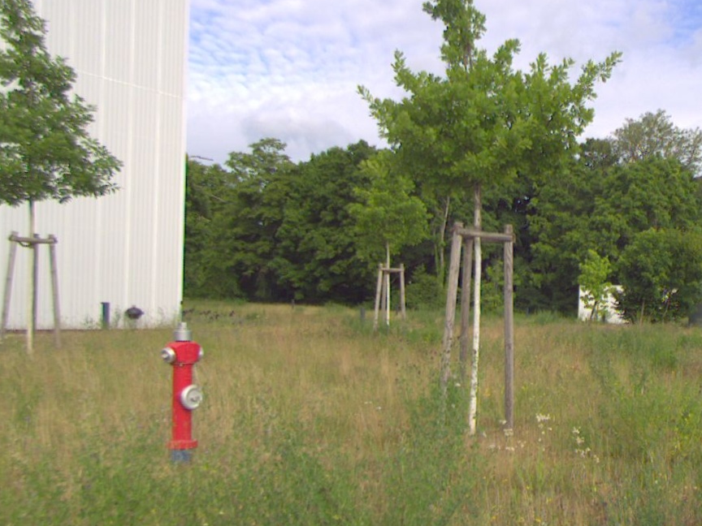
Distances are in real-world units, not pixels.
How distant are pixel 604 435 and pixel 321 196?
240 feet

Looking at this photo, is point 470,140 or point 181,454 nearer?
point 181,454

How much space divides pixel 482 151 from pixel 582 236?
54187mm

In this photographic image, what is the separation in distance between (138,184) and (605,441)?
21.4m

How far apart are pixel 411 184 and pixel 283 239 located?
74.5 meters

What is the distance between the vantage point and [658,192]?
57077mm

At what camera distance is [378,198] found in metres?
20.0

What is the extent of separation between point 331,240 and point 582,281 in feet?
162

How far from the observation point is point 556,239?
6657 centimetres

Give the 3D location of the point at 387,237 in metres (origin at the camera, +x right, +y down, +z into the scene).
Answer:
(0.97, -0.61, 20.03)

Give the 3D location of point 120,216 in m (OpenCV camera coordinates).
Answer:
(-6.65, -1.28, 25.74)

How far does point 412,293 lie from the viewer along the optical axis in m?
72.0

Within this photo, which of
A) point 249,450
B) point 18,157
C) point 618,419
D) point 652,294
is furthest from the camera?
point 652,294

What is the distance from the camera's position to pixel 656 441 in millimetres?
6522

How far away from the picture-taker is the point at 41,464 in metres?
6.15

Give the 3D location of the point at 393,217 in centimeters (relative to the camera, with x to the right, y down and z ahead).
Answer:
(110, -108, 2000)

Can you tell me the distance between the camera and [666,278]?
1565 inches

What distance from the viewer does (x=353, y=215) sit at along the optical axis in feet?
66.4

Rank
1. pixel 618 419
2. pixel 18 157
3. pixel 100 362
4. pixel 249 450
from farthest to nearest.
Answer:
pixel 18 157 → pixel 100 362 → pixel 618 419 → pixel 249 450

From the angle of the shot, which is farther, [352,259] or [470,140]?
[352,259]

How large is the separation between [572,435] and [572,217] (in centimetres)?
5885

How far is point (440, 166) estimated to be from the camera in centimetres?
803

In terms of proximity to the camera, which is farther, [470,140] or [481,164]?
[470,140]
